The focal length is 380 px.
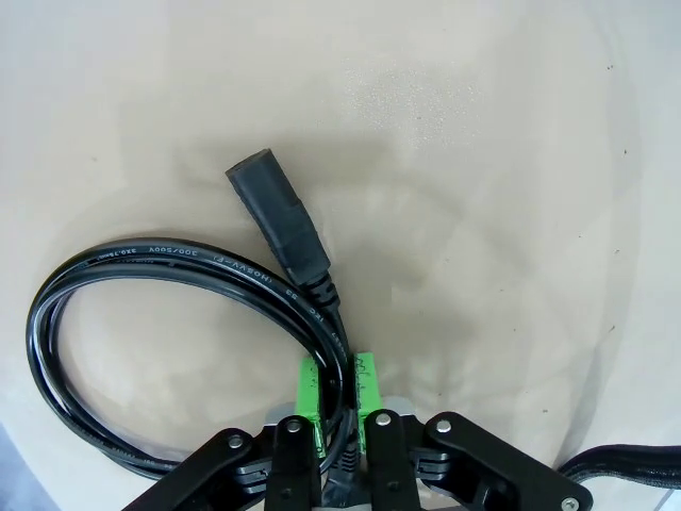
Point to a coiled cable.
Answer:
[161, 320]

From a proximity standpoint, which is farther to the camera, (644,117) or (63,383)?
(63,383)

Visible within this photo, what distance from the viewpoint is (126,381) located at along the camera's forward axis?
163 millimetres

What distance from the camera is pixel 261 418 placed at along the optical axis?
0.17m

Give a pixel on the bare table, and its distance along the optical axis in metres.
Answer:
[511, 160], 0.133 metres

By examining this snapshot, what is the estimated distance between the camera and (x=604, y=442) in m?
0.20

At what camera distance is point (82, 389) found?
6.46 inches

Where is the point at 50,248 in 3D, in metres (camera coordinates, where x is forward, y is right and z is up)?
(0.136, -0.133, 0.011)

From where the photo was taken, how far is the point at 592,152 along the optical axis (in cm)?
13.2

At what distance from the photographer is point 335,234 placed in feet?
0.46

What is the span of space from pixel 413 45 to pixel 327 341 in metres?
0.11

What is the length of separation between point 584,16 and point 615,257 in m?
0.11

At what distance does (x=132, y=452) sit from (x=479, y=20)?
0.26 m

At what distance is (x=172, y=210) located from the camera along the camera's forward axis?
0.440 ft

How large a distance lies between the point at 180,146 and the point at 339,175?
60 millimetres

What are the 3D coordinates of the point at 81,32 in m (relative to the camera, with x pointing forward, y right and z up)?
(0.104, -0.106, 0.096)

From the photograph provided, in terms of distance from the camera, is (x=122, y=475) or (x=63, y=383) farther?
(x=122, y=475)

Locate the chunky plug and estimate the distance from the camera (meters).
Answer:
(279, 218), 0.121 meters

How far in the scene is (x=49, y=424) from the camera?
0.17 m

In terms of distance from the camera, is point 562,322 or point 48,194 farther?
point 562,322
